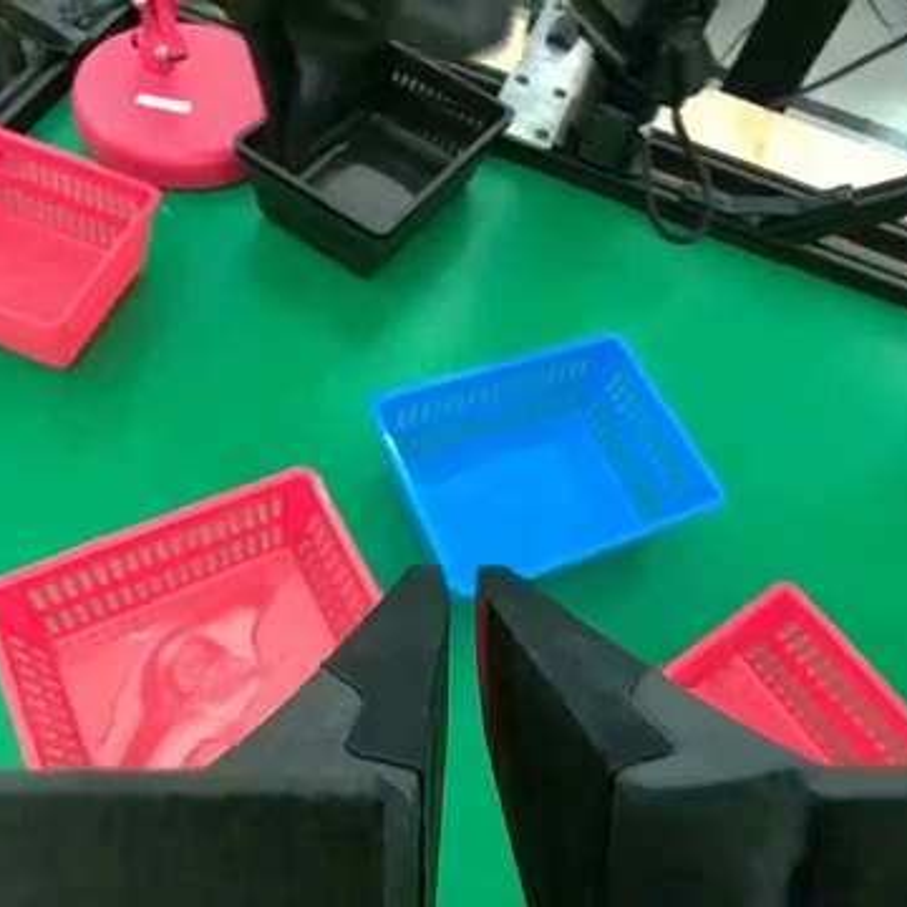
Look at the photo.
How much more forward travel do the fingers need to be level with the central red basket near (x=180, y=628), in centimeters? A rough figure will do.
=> 24
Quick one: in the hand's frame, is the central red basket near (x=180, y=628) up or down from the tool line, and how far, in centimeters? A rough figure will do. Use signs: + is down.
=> 15
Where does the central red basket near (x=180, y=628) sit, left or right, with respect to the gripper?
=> left
